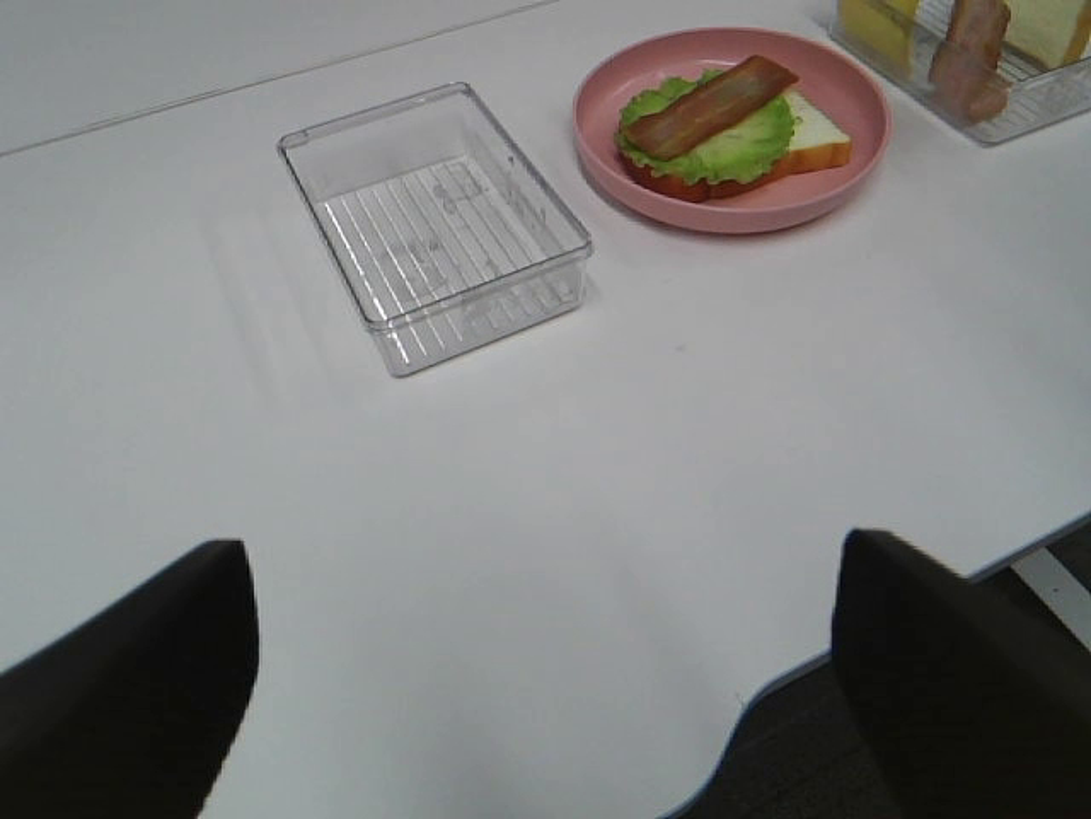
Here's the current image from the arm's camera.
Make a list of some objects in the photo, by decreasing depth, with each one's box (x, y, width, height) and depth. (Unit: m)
1. clear wire basket: [828, 0, 263, 145]; 0.606 m
2. pink plate: [573, 27, 319, 207]; 0.596 m
3. bacon strip: [929, 0, 82, 123]; 0.565 m
4. bacon strip: [622, 55, 176, 105]; 0.561 m
5. bread slice: [621, 89, 231, 112]; 0.546 m
6. clear wire basket: [278, 84, 314, 291]; 0.541 m
7. green lettuce leaf: [615, 70, 179, 114]; 0.540 m

